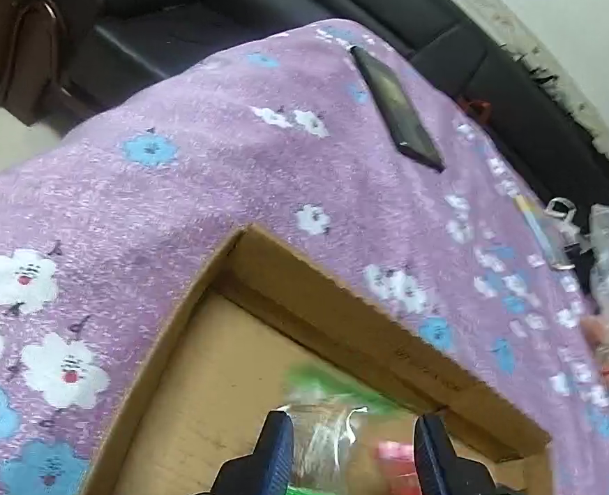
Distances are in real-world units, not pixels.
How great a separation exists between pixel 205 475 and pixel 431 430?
0.074 meters

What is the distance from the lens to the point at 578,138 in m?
1.375

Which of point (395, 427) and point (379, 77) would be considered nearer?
point (395, 427)

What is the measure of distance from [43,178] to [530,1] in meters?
1.681

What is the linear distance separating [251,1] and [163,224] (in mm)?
1235

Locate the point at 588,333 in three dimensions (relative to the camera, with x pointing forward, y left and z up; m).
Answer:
(0.429, -0.341, -0.092)

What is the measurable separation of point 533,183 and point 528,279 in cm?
120.4

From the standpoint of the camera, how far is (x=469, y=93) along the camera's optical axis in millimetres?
1269

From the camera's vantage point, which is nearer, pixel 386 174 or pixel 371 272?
pixel 371 272

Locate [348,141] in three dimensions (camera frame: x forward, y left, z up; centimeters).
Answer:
(29.9, -3.0, 7.6)

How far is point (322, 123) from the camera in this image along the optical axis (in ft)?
0.952

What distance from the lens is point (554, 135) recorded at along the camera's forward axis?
4.393ft

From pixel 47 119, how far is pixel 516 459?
126.0cm

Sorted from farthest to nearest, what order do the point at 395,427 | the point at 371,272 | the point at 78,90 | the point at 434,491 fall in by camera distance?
the point at 78,90
the point at 371,272
the point at 395,427
the point at 434,491

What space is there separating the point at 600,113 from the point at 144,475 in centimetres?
187.2

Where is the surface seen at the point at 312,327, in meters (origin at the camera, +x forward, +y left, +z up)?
(0.170, -0.003, -0.032)

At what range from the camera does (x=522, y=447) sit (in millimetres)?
197

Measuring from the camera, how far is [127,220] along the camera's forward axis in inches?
6.10

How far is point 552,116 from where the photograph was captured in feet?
4.361

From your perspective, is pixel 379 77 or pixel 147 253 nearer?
pixel 147 253

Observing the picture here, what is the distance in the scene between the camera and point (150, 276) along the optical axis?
0.487 feet

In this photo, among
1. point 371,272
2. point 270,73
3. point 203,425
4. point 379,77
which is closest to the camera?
point 203,425

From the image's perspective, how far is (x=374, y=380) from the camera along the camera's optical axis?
0.593 feet
